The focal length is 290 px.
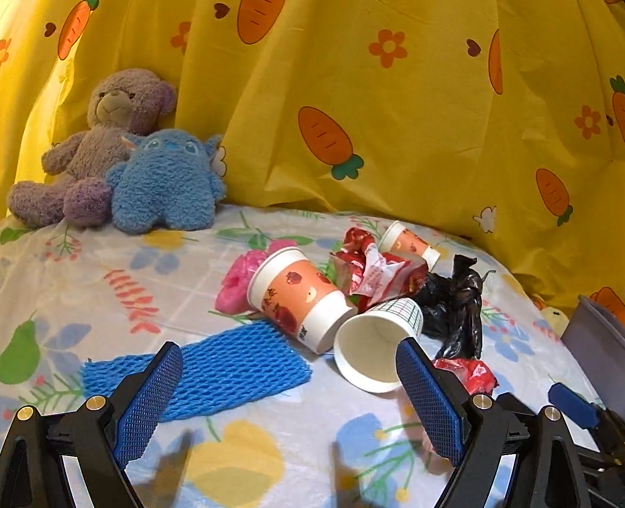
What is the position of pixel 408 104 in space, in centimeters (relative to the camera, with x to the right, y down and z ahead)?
(17.5, -26.6, 43.8)

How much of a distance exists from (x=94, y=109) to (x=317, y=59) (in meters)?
0.443

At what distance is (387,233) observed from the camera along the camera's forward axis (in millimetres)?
384

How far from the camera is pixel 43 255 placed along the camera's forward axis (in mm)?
250

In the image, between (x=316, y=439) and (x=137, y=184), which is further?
(x=137, y=184)

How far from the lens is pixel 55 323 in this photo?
184mm

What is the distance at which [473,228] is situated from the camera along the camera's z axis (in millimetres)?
508

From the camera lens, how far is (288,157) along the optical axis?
1.630ft

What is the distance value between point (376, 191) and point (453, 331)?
355 mm

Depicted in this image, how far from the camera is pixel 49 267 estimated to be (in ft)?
0.788

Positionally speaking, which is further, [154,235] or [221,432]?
[154,235]

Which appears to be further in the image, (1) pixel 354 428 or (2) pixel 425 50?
(2) pixel 425 50

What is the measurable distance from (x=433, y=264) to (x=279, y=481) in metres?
0.318

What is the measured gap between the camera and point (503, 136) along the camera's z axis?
1.333 feet

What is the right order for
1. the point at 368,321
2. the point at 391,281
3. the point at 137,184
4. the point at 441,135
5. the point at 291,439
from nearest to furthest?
the point at 291,439, the point at 368,321, the point at 391,281, the point at 137,184, the point at 441,135

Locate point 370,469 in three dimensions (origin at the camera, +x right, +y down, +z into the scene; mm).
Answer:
(42, 141, 146)

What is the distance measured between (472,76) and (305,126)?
0.320 meters

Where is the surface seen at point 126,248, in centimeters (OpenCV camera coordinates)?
(-24.6, -1.0, 32.1)

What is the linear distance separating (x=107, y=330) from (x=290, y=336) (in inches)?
6.79

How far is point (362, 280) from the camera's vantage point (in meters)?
0.220

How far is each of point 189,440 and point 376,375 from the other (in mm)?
150

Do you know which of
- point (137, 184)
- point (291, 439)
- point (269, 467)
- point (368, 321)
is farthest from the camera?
point (137, 184)

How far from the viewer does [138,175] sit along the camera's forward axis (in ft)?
1.170
